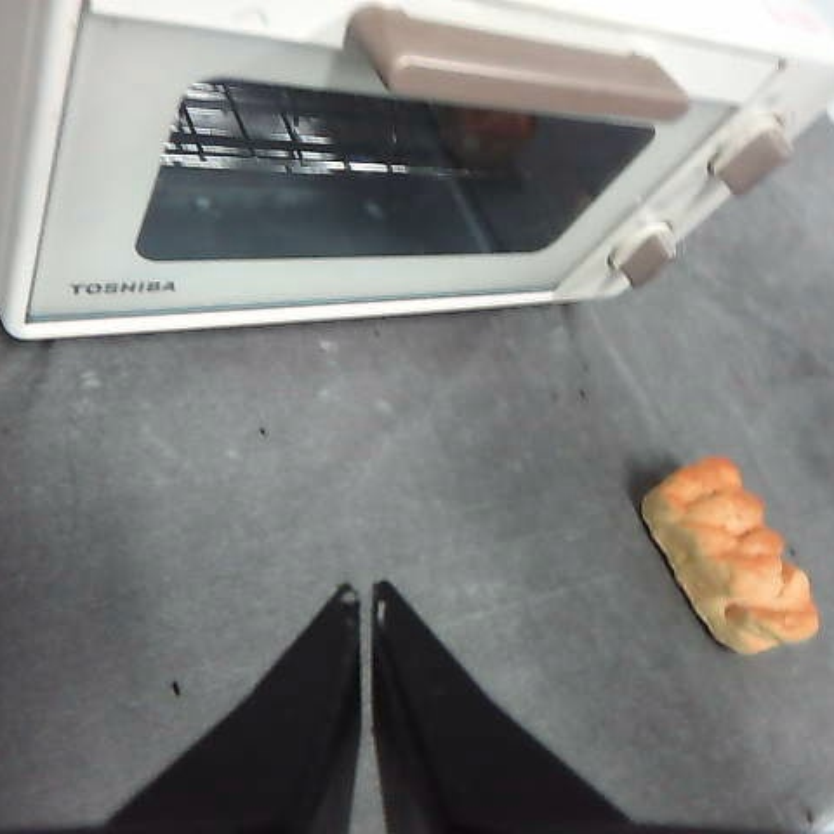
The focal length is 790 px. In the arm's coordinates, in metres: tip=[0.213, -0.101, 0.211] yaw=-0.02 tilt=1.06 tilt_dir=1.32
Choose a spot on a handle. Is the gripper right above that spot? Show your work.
Handle: pixel (515, 66)
Going straight down, the gripper lands at: (154, 811)
Gap right in the picture ≈ 0.043 m
Gap up in the picture ≈ 0.172 m
Picture right, in the arm's axes = (cos(yaw), sin(yaw)) = (cos(-0.02), sin(-0.02)) = (1.000, -0.020)
Picture up, in the arm's axes = (-sin(yaw), cos(yaw)) = (0.020, 1.000)
Move = gap right × picture right + gap up × picture up = 0.043 × (1.000, -0.020) + 0.172 × (0.020, 1.000) = (0.046, 0.171) m
New position = tip + move = (0.213, -0.101) + (0.046, 0.171) = (0.259, 0.070) m
Distance to move = √(0.046² + 0.171²) = 0.177 m
Lined up (within 0.02 m)? 0.177 ≥ 0.02, so no
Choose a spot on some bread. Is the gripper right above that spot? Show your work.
Bread: pixel (734, 555)
Going straight down, the gripper lands at: (154, 811)
Gap right in the picture ≈ 0.270 m
Gap up in the picture ≈ 0.134 m
Picture right, in the arm's axes = (cos(yaw), sin(yaw)) = (cos(-0.02), sin(-0.02)) = (1.000, -0.020)
Picture up, in the arm's axes = (-sin(yaw), cos(yaw)) = (0.020, 1.000)
Move = gap right × picture right + gap up × picture up = 0.270 × (1.000, -0.020) + 0.134 × (0.020, 1.000) = (0.273, 0.129) m
New position = tip + move = (0.213, -0.101) + (0.273, 0.129) = (0.486, 0.028) m
Distance to move = √(0.273² + 0.129²) = 0.302 m
Lined up (within 0.02 m)? 0.302 ≥ 0.02, so no
